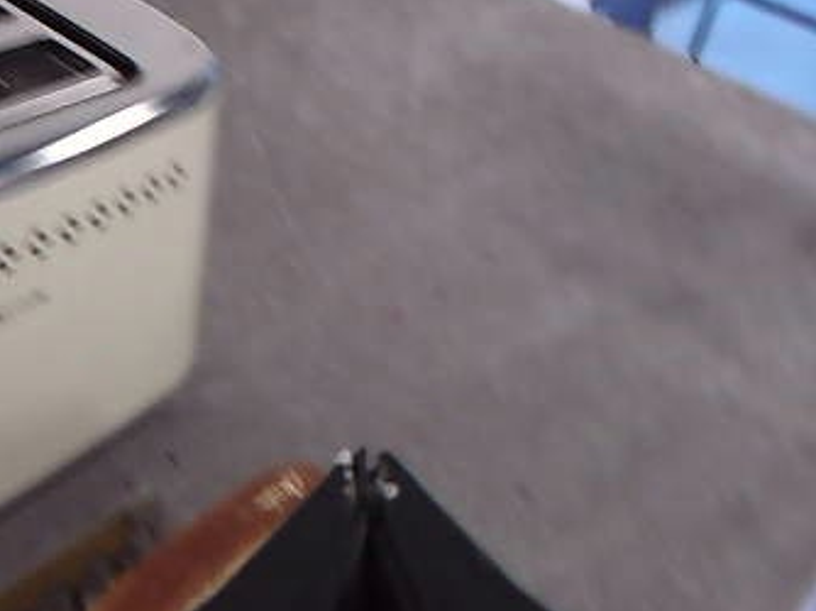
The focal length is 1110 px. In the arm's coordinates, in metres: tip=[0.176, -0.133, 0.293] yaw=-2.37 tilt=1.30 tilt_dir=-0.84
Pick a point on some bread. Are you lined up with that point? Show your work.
Bread: at (182, 573)
Where the gripper would land if it went straight down: below the picture
Error right in the picture ≈ -0.032 m
Error up in the picture ≈ 0.095 m
Picture right, in the arm's axes = (cos(yaw), sin(yaw)) = (cos(-2.37), sin(-2.37)) = (-0.717, -0.697)
Picture up, in the arm's axes = (-sin(yaw), cos(yaw)) = (0.697, -0.717)
Move = error right × picture right + error up × picture up = -0.032 × (-0.717, -0.697) + 0.095 × (0.697, -0.717) = (0.089, -0.046) m
New position = tip + move = (0.176, -0.133) + (0.089, -0.046) = (0.265, -0.179) m
Distance to move = √(0.089² + (-0.046)²) = 0.100 m
Lined up (within 0.02 m)? 0.100 ≥ 0.02, so no
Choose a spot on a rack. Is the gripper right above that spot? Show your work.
Rack: at (59, 592)
Where the gripper would land if it went straight down: below the picture
Error right in the picture ≈ -0.087 m
Error up in the picture ≈ 0.182 m
Picture right, in the arm's axes = (cos(yaw), sin(yaw)) = (cos(-2.37), sin(-2.37)) = (-0.717, -0.697)
Picture up, in the arm's axes = (-sin(yaw), cos(yaw)) = (0.697, -0.717)
Move = error right × picture right + error up × picture up = -0.087 × (-0.717, -0.697) + 0.182 × (0.697, -0.717) = (0.189, -0.070) m
New position = tip + move = (0.176, -0.133) + (0.189, -0.070) = (0.365, -0.203) m
Distance to move = √(0.189² + (-0.070)²) = 0.202 m
Lined up (within 0.02 m)? 0.202 ≥ 0.02, so no
